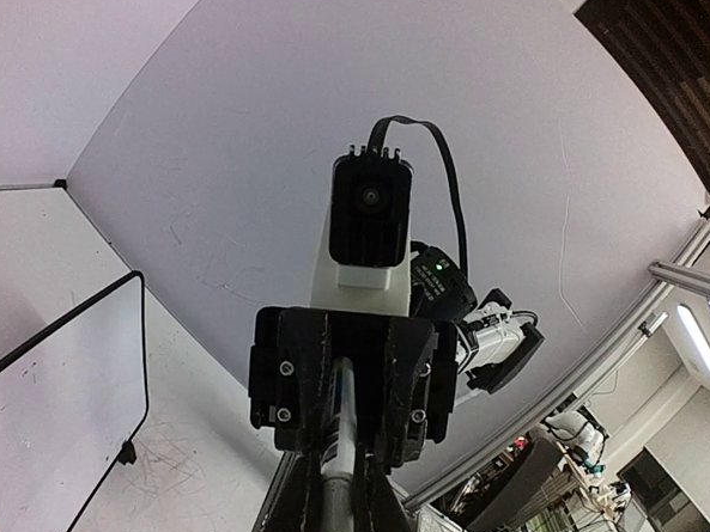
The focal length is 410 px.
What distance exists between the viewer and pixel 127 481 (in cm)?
39.4

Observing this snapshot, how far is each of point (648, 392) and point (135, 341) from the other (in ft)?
14.527

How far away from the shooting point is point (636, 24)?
1514 millimetres

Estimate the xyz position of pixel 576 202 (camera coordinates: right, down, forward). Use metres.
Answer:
(0.403, -0.114, 0.661)

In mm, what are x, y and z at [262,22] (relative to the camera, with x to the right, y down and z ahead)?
(-170, -459, 659)

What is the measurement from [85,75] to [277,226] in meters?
0.464

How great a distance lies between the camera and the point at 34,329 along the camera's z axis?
16.98 inches

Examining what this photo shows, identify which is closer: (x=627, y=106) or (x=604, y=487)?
(x=627, y=106)

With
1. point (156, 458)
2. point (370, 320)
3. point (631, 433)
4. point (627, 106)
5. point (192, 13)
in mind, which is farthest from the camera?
point (631, 433)

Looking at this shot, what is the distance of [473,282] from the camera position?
0.704m

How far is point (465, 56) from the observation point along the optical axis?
0.639 meters

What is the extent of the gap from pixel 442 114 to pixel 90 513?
2.519ft

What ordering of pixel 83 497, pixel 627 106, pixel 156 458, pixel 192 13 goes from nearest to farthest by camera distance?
pixel 83 497 → pixel 156 458 → pixel 627 106 → pixel 192 13

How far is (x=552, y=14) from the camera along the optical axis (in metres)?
0.604

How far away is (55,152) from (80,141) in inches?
2.65

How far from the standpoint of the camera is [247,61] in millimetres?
675

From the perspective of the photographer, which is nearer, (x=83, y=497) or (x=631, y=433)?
(x=83, y=497)

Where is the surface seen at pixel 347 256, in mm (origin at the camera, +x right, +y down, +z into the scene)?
(-3, -4, 186)

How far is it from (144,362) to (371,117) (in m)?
0.527

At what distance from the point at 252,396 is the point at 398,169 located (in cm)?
13.2

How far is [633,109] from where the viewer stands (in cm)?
61.7

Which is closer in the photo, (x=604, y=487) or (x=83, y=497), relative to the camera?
(x=83, y=497)

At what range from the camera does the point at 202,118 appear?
69.9cm
